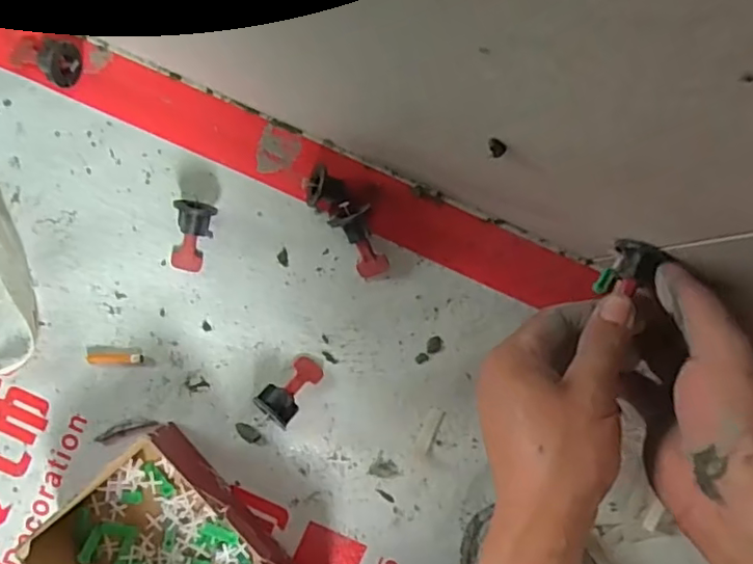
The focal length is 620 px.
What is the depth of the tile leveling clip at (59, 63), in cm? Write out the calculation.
Opposite edges: (60, 38), (60, 87)
Physical size ≈ 3.6 cm
Size in the image = 87 - 38 = 49 px
Depth = focal length × physical size / size in the image = 620 × 3.6 / 49 = 45.6 cm
